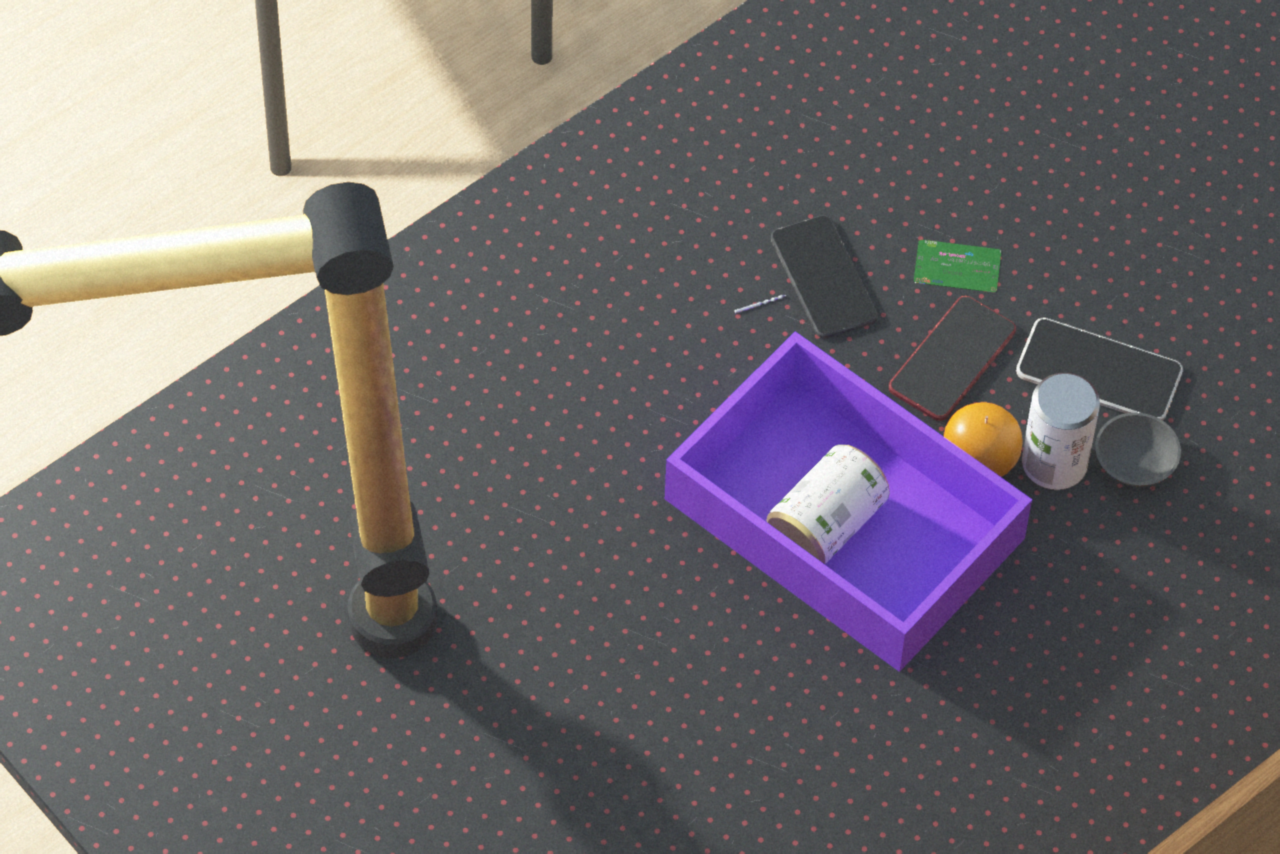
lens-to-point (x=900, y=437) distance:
14.3 feet
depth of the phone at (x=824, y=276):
14.7 feet
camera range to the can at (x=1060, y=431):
14.0 feet
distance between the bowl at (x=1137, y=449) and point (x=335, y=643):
2.7 feet
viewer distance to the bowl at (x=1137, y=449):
14.4 feet
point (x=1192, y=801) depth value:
13.7 feet
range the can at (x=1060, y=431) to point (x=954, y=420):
0.4 feet
